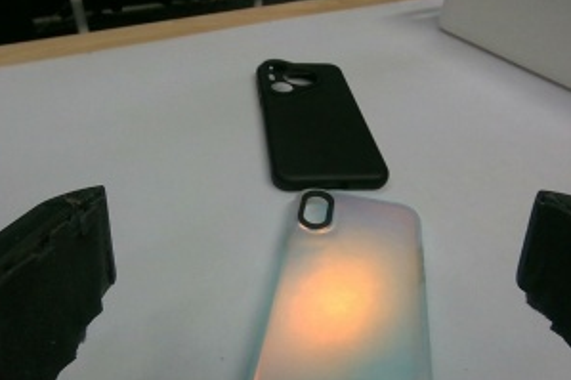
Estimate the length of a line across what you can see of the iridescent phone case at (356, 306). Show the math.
Real size ≈ 7.7 cm
Edges: (272, 306), (424, 306)
Size in pixels = 424 - 272 = 152 px
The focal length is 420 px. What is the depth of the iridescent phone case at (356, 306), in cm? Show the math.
Depth = focal length × real size / size in pixels = 420 × 7.7 / 152 = 21.3 cm
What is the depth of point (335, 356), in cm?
18.5
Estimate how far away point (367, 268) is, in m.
0.219
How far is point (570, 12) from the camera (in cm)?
37.0
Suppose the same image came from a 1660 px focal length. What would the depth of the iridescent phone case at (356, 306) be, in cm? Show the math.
Depth = focal length × real size / size in pixels = 1660 × 7.7 / 152 = 84.1 cm
